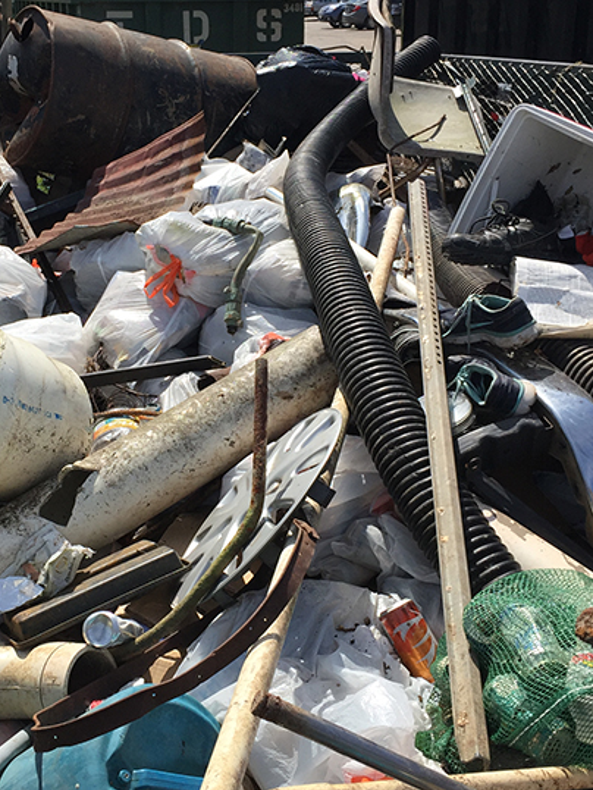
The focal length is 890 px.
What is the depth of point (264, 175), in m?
4.66
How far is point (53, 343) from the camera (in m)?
3.58
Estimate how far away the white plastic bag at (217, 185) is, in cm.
464.8
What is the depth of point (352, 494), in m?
2.88
